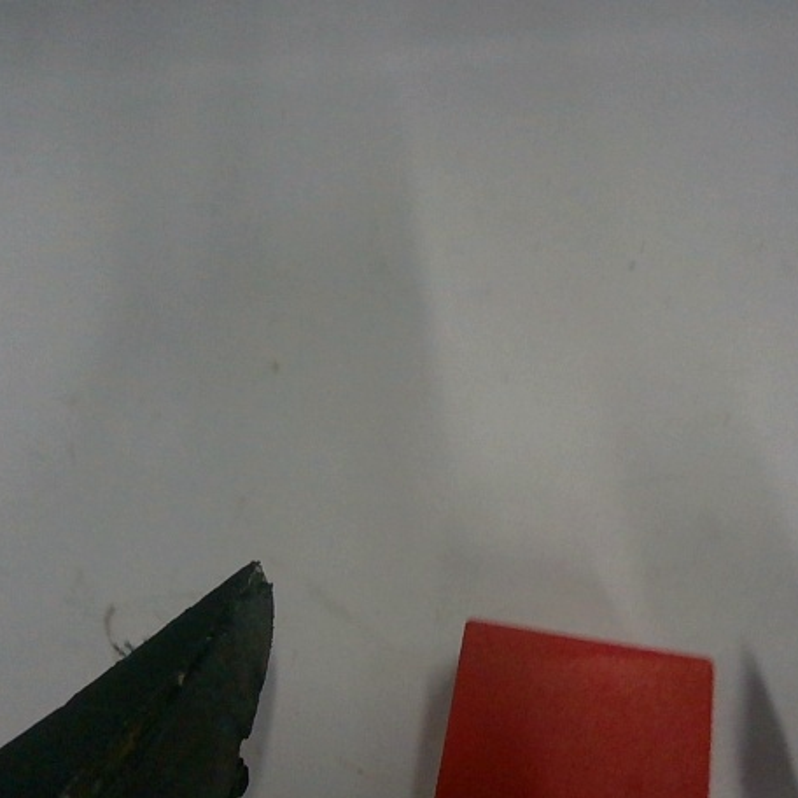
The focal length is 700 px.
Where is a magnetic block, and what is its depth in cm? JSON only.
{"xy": [569, 735], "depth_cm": 8.4}
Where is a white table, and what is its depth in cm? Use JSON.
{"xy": [487, 263], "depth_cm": 15.8}
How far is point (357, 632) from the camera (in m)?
0.123
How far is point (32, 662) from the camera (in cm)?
12.1
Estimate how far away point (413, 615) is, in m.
0.124
